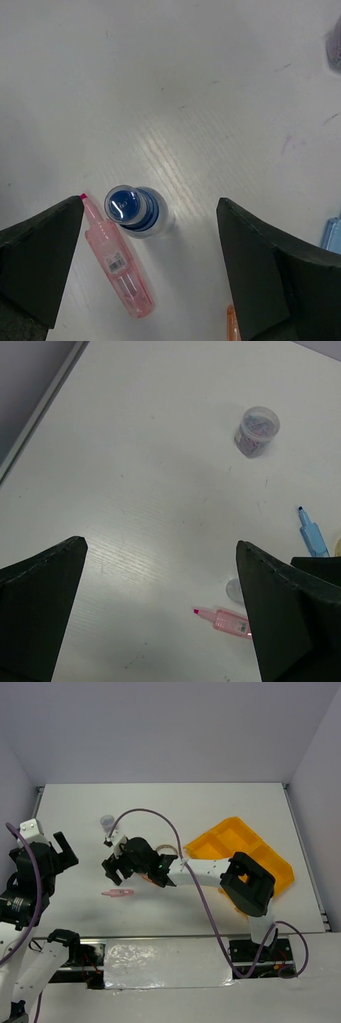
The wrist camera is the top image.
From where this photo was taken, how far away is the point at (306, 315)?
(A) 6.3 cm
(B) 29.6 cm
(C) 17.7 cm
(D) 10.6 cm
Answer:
A
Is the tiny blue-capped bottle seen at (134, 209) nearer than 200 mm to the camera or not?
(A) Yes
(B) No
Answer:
A
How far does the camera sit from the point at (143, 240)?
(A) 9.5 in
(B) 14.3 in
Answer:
A
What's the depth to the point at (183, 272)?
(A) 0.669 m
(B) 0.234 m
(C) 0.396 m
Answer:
B
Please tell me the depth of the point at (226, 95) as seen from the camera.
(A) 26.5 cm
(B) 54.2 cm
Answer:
A
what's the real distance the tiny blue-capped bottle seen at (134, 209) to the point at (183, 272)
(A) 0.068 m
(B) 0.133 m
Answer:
B
